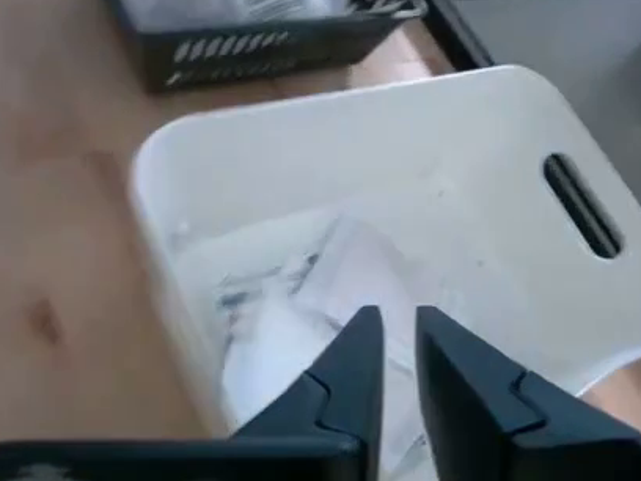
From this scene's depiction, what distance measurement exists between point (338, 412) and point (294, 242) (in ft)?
0.570

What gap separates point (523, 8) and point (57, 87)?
92.83 inches

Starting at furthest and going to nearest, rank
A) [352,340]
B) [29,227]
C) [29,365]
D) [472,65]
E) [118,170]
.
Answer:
[472,65], [118,170], [29,227], [29,365], [352,340]

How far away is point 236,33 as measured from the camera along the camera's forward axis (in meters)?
0.225

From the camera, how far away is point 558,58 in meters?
2.075

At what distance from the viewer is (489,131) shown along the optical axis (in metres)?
0.250

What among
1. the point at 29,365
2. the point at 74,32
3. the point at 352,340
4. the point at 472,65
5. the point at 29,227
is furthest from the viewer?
the point at 472,65

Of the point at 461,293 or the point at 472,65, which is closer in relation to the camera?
the point at 461,293

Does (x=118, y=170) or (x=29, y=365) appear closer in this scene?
(x=29, y=365)

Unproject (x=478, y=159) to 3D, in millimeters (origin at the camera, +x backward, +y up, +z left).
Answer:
(-265, 43, -83)

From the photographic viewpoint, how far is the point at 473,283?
0.860 ft

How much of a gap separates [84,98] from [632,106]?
7.954ft

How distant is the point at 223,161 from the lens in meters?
0.179

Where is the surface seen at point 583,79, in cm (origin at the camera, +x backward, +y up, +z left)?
(-207.0, 67.6, -110.4)

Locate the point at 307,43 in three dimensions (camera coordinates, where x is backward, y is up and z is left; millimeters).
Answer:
(-257, 98, 6)

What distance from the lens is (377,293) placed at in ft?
0.769

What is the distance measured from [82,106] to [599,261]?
246 mm

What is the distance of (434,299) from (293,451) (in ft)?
0.724

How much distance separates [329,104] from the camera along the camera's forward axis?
0.181 metres

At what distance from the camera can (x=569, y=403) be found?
0.063 meters

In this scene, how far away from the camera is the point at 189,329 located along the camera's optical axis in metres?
0.132

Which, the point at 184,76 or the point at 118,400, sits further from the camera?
the point at 184,76
